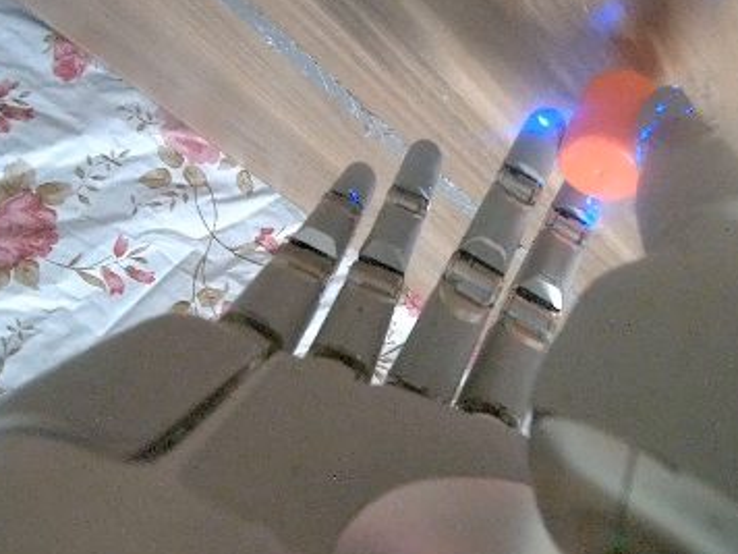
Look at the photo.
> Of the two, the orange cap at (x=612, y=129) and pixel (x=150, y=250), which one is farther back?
Pixel (x=150, y=250).
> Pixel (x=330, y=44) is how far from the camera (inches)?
Around 8.7 inches.
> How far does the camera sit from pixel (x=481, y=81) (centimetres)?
Around 18.1 centimetres.
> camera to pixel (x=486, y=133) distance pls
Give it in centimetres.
Around 20.7 centimetres.
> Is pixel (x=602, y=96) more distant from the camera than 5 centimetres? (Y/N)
Y.
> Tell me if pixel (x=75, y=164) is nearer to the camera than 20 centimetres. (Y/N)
N.
